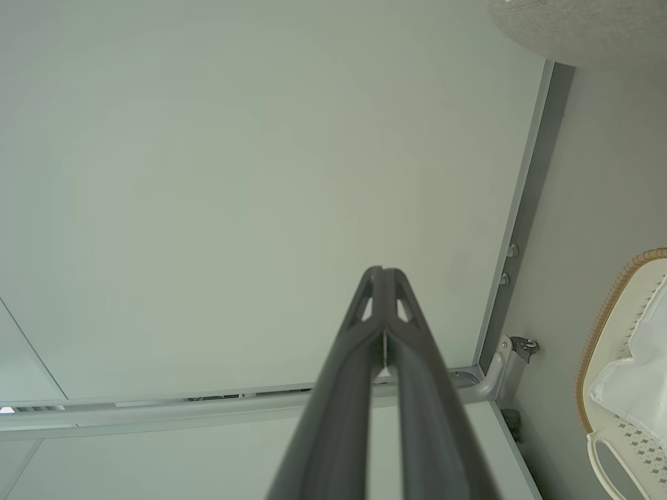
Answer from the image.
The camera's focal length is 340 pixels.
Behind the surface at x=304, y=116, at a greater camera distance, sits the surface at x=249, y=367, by 312 mm.
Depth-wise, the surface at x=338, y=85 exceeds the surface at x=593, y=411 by 186 mm.
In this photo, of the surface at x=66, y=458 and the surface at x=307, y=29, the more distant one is the surface at x=66, y=458.
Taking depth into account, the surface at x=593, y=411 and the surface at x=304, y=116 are 662 mm apart.
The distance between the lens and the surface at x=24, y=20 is 557 mm.
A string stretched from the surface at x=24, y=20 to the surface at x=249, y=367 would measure 830 mm.
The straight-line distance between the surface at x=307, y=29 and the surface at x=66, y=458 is 1023 mm.
